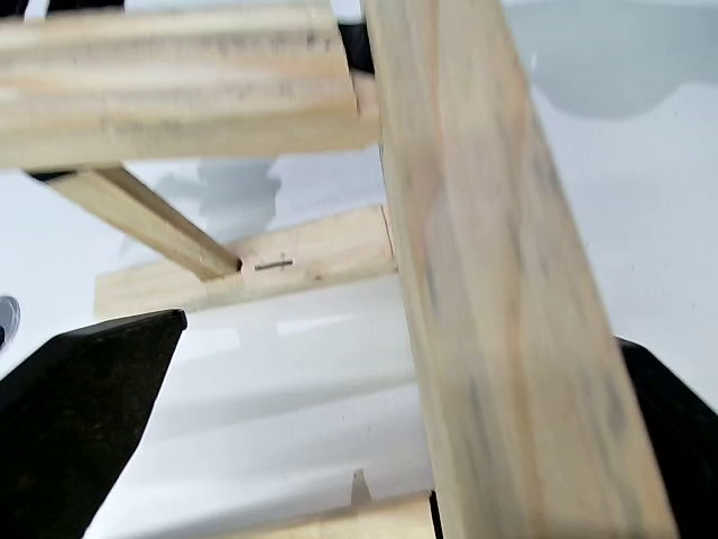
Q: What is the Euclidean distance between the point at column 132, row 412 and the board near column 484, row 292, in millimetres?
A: About 76 millimetres.
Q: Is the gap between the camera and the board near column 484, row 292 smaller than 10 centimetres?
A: Yes.
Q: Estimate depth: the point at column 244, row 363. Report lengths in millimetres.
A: About 215 millimetres.
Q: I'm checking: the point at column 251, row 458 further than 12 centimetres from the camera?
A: Yes.
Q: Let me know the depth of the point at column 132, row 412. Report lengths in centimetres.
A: About 7.4 centimetres.
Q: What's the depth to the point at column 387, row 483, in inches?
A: About 6.8 inches.
